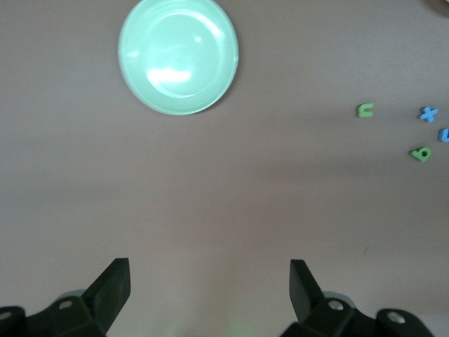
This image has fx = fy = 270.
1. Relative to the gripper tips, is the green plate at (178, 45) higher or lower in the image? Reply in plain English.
In the image, the green plate at (178, 45) appears higher than the gripper tips.
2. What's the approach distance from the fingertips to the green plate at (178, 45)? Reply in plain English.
About 33.5 cm along the axis.
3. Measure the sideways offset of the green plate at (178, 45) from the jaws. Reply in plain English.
7.5 cm left.
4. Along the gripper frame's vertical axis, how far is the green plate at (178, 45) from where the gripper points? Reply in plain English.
Jog 25.4 cm up.
